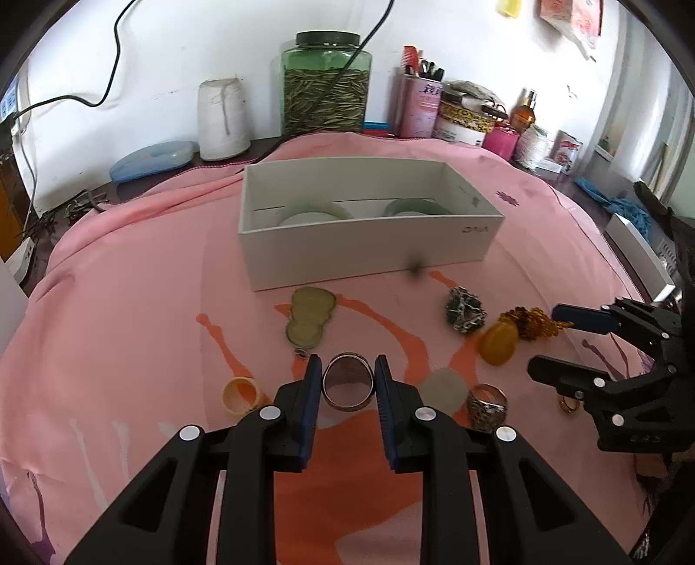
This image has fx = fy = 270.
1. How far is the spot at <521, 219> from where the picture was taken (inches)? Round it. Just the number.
10
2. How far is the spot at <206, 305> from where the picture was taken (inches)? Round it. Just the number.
6
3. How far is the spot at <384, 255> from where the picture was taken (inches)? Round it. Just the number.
7
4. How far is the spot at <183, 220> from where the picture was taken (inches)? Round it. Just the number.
8
